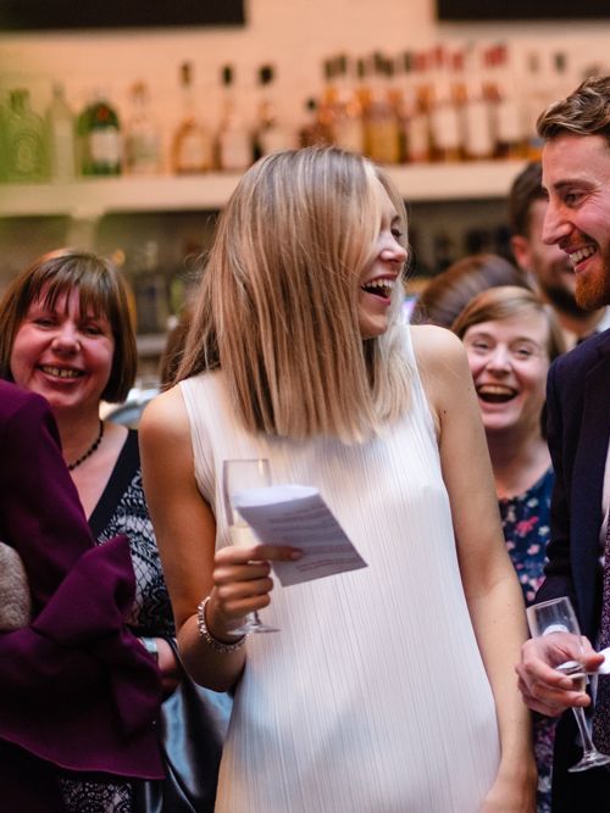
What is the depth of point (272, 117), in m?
5.484
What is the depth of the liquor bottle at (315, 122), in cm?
555.9
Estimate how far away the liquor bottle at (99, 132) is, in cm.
530.9
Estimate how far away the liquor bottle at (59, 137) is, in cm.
533.6
